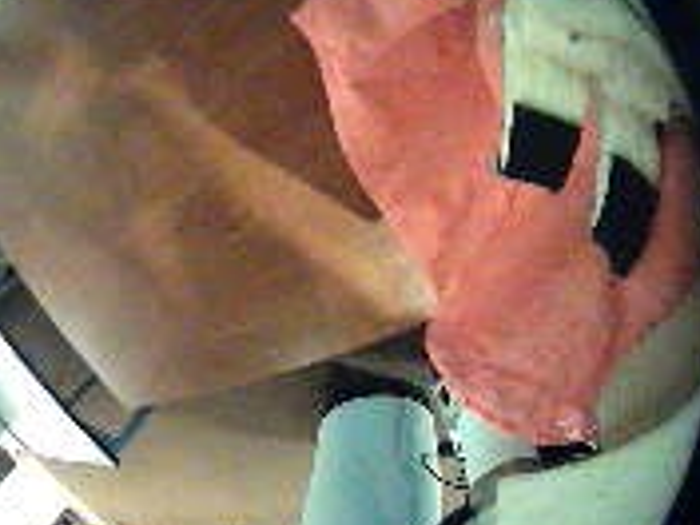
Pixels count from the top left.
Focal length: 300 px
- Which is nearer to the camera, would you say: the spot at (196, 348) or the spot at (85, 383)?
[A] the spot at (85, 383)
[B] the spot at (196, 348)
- B
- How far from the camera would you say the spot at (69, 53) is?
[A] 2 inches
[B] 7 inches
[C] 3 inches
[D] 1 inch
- B
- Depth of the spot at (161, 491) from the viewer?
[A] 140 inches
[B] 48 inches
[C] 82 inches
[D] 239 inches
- C
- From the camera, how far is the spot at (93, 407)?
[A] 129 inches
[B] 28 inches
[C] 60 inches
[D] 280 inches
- C
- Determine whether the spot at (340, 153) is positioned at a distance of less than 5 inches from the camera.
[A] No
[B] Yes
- A
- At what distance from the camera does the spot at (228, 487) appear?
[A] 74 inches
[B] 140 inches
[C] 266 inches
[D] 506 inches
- A
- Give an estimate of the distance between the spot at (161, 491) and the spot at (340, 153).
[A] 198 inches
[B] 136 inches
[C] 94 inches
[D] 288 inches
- B
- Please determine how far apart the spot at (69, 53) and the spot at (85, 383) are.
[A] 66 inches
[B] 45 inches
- A
